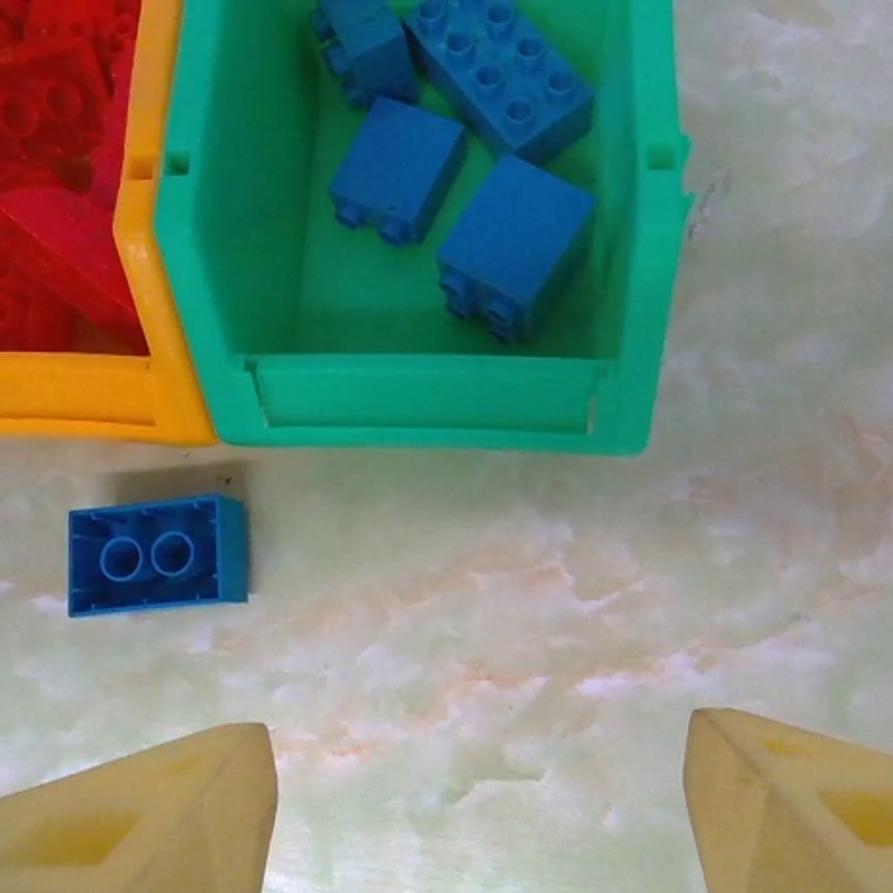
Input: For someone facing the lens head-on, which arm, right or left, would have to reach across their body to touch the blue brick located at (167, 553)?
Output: left
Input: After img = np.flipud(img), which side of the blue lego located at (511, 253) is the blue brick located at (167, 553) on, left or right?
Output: left
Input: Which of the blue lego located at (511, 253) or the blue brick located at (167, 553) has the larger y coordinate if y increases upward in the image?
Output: the blue lego
